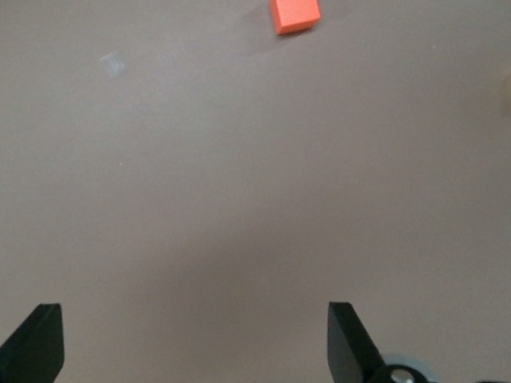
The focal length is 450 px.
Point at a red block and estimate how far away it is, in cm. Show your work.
Pixel: (294, 9)
Edges: (271, 12), (317, 2)
Span in the image = √((317 - 271)² + (12 - 2)²) = 47 px
True span ≈ 5.5 cm
Depth = focal length × true span / span in the image = 450 × 5.5 / 47 = 52.7 cm
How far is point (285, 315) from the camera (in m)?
0.606
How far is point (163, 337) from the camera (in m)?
0.602
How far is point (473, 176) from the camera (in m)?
0.604
